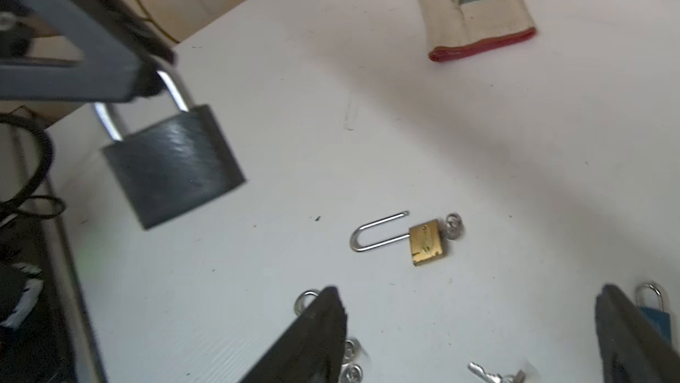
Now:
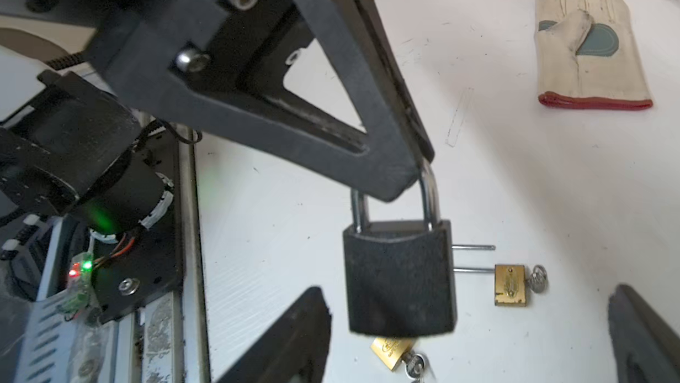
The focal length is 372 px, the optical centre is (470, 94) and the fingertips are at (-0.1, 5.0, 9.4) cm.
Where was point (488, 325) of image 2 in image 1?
[411, 287]
